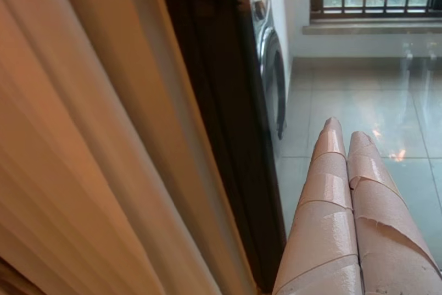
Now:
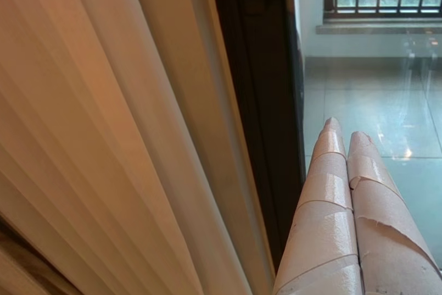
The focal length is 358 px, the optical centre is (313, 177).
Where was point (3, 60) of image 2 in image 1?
out of view
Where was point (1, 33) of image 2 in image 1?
out of view
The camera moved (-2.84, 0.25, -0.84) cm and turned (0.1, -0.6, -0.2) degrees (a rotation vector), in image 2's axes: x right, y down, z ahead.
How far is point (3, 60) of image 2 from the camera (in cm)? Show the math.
In image 1: out of view, so can't triangulate
Estimated depth ≈ 36.6 cm
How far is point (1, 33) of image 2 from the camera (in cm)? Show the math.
In image 1: out of view, so can't triangulate
Estimated depth ≈ 34.6 cm
